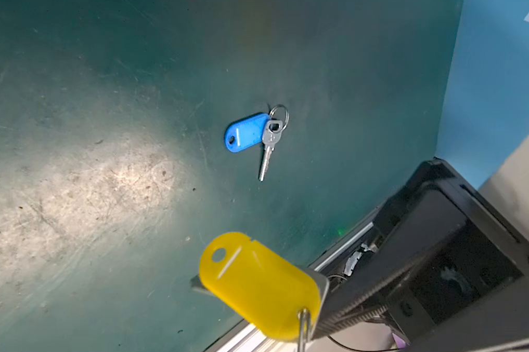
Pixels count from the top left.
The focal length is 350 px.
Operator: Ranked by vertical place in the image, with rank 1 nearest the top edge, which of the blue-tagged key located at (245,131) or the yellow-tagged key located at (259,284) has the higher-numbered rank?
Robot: the yellow-tagged key
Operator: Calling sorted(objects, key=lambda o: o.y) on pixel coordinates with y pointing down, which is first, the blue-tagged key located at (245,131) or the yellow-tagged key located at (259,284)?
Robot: the blue-tagged key
